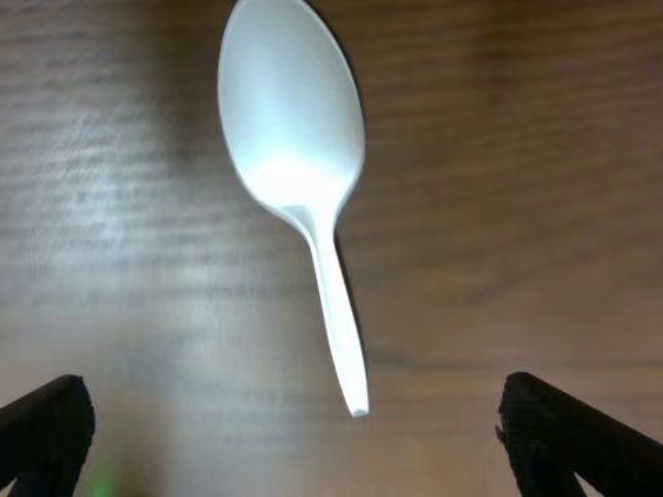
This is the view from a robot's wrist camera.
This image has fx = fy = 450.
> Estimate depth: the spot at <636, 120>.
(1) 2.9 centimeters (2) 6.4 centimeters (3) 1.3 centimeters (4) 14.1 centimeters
4
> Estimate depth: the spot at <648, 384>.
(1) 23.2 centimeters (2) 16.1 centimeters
1
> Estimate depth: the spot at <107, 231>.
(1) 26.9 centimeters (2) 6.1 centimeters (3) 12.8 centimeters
3
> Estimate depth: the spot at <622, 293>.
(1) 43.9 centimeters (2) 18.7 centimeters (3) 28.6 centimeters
2
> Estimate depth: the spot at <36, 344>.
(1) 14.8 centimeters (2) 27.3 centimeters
1
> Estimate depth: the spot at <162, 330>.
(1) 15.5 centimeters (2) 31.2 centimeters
1
